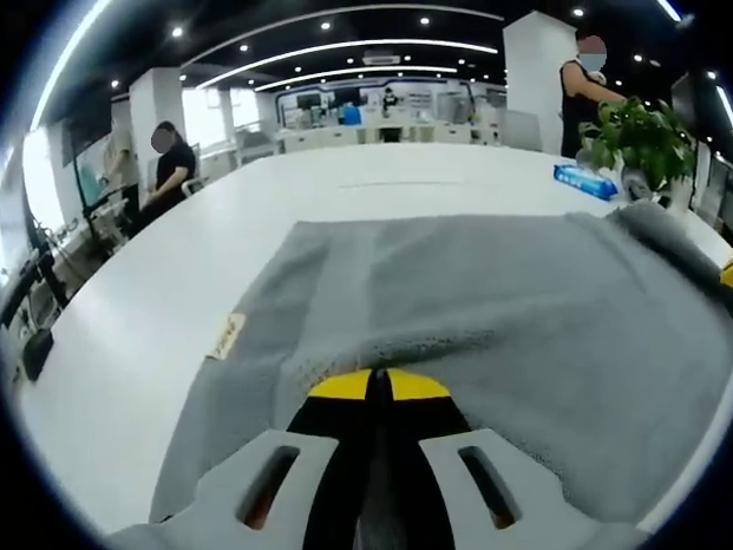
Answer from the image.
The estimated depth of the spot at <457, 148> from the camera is 757 mm.
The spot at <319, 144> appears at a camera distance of 2239 mm.
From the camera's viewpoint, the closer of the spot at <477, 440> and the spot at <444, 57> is the spot at <477, 440>.
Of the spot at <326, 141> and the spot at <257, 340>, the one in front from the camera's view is the spot at <257, 340>.
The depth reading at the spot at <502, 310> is 147 mm.
